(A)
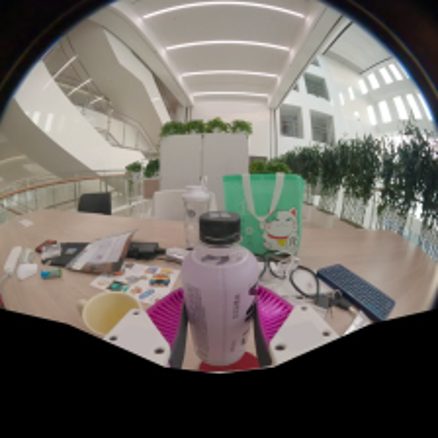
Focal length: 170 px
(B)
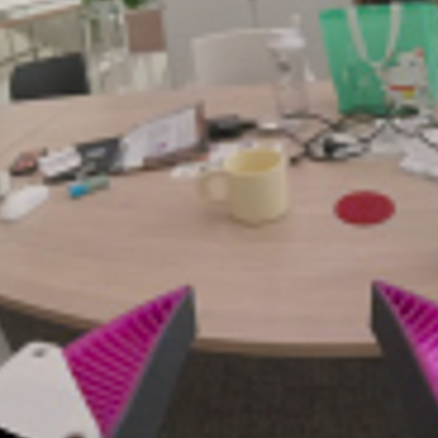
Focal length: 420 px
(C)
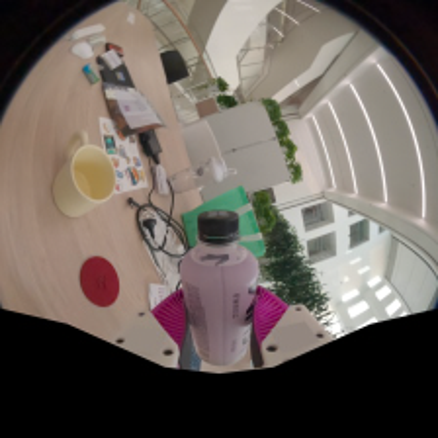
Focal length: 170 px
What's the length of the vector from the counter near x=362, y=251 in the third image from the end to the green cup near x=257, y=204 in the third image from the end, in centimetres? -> Roughly 54 centimeters.
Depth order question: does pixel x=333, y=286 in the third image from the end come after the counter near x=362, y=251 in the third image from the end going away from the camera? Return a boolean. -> False
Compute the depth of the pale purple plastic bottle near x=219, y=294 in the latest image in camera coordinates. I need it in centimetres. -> About 9 centimeters.
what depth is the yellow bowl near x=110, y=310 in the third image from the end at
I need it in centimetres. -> Roughly 20 centimeters from the viewpoint.
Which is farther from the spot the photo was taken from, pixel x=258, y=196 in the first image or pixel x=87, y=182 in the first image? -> That's pixel x=87, y=182 in the first image.
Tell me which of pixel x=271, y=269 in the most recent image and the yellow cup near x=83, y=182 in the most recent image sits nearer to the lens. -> Pretty sure it's the yellow cup near x=83, y=182 in the most recent image.
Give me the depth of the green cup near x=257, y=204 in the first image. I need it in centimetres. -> 51 centimeters or so.
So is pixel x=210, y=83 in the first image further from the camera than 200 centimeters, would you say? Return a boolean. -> True
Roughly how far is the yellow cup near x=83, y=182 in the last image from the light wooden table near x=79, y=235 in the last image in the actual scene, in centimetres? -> Approximately 9 centimeters.
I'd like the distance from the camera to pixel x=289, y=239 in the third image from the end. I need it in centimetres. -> Depth: 50 centimeters.
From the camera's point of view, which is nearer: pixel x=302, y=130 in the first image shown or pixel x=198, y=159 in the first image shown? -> It's pixel x=198, y=159 in the first image shown.
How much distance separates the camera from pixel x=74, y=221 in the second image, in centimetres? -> About 71 centimeters from the camera.
